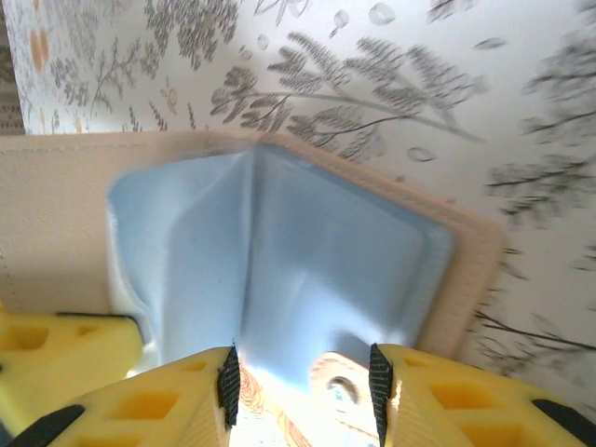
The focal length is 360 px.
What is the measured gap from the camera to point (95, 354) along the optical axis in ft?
0.337

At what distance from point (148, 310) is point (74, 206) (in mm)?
40

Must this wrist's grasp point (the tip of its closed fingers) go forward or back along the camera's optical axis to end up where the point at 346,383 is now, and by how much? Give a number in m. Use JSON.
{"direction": "forward", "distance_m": 0.025}

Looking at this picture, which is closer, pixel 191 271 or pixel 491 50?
pixel 491 50

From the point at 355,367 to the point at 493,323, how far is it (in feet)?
0.152

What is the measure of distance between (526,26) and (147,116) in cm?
18.5

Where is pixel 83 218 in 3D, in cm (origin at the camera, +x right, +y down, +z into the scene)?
(-5.9, -0.1, 9.7)

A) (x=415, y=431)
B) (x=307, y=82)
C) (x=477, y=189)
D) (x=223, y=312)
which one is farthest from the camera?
(x=223, y=312)

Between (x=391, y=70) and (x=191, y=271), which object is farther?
(x=191, y=271)

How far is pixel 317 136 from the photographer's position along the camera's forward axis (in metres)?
0.115

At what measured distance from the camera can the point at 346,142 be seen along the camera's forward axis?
4.21 inches

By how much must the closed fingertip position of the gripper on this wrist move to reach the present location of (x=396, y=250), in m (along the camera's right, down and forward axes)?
(0.025, -0.028, 0.005)

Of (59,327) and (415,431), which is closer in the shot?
(415,431)

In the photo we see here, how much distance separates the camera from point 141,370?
12.0cm

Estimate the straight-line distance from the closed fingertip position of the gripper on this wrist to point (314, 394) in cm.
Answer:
4.6

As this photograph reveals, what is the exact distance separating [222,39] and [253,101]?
0.030m

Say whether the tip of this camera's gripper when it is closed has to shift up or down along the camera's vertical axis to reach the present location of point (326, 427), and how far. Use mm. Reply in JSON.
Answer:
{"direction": "down", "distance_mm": 41}

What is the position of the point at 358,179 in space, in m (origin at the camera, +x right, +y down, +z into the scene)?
(0.017, -0.013, 0.106)

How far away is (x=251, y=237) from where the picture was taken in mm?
135

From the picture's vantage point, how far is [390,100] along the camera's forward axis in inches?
3.72

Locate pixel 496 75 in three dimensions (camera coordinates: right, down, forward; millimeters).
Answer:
(41, -31, 76)

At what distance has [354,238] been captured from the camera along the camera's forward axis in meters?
0.106

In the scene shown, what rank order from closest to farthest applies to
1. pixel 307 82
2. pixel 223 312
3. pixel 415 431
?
pixel 415 431
pixel 307 82
pixel 223 312

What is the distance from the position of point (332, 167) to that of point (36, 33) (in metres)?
0.387

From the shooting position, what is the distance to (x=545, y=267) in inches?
2.98

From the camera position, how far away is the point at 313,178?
113 millimetres
